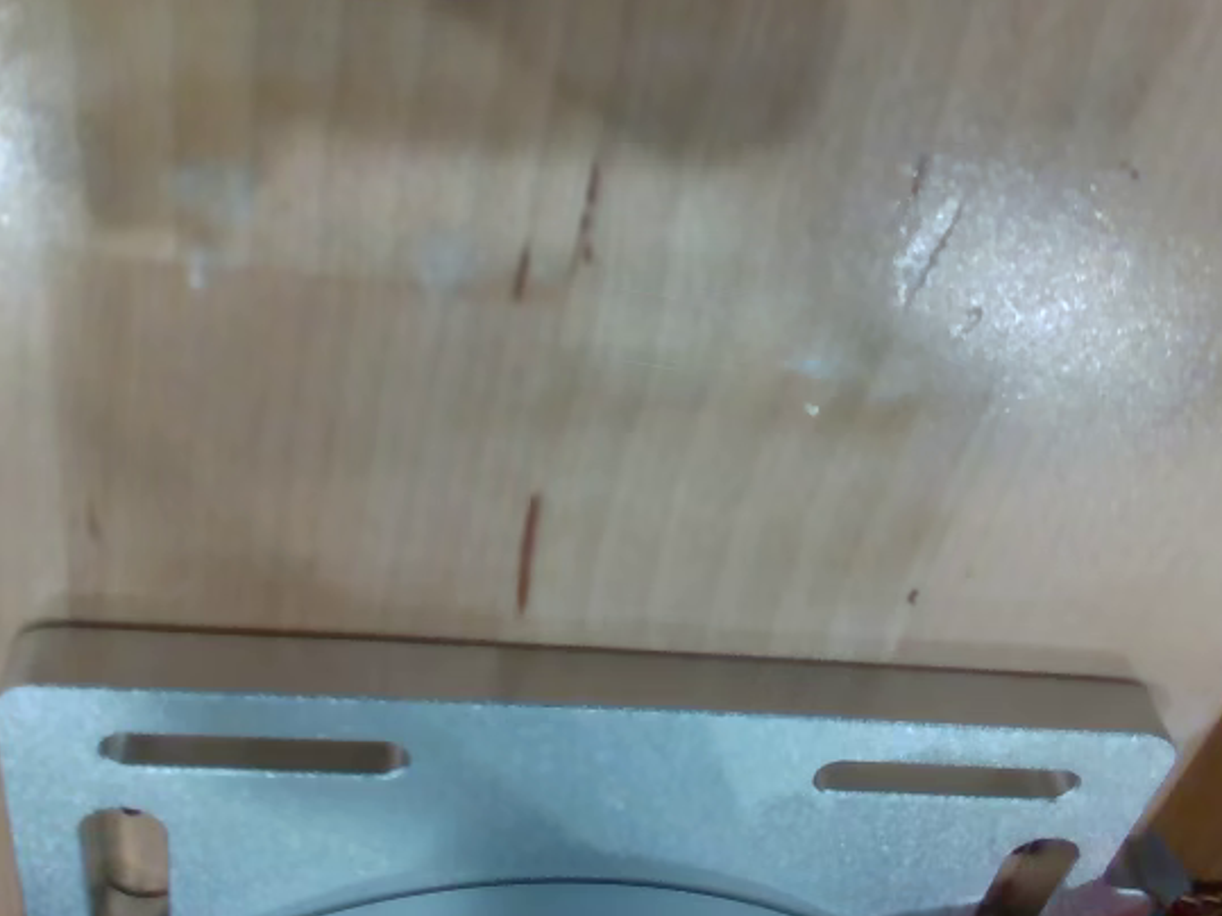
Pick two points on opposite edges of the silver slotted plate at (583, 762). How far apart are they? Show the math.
True span ≈ 10.9 cm
Opposite edges: (3, 781), (1161, 781)
Span in pixels = 1161 − 3 = 1158 px
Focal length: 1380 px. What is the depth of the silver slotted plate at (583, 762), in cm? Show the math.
Depth = focal length × true span / span in pixels = 1380 × 10.9 / 1158 = 13.0 cm
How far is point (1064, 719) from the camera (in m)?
0.133
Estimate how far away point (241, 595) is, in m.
0.121
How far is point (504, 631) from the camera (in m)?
0.126
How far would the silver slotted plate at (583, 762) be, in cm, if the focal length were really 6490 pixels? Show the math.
Depth = focal length × true span / span in pixels = 6490 × 10.9 / 1158 = 61.1 cm
